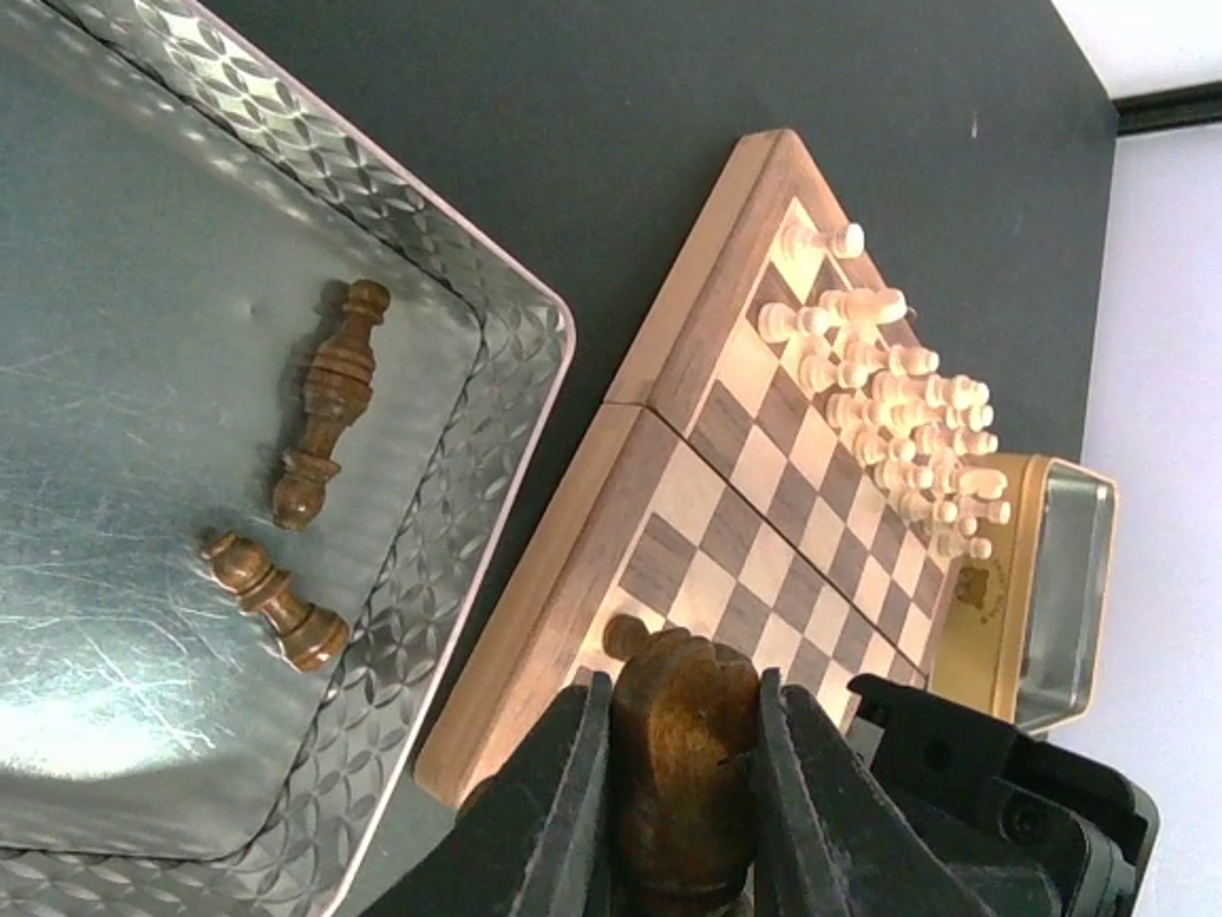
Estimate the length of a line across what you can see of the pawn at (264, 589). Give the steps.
True size ≈ 4.2 cm
Edge pixels: (216, 542), (332, 657)
Apparent size = √((332 − 216)² + (657 − 542)²) = 163 px
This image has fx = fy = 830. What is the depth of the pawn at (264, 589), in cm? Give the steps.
Depth = focal length × true size / apparent size = 830 × 4.2 / 163 = 21.4 cm
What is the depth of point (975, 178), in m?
0.545
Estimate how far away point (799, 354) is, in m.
0.363
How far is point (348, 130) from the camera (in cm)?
18.4
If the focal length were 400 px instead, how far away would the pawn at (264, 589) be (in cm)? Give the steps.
Depth = focal length × true size / apparent size = 400 × 4.2 / 163 = 10.3 cm
